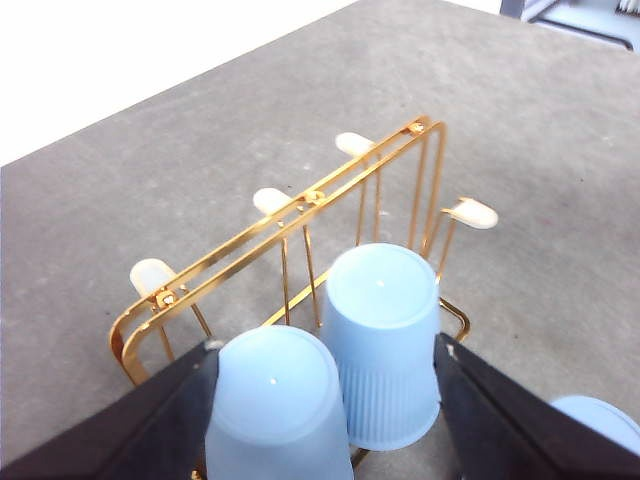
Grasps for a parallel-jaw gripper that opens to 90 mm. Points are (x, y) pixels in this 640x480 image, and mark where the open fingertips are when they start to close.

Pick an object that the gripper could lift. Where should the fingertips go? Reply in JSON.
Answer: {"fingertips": [[278, 226], [324, 265]]}

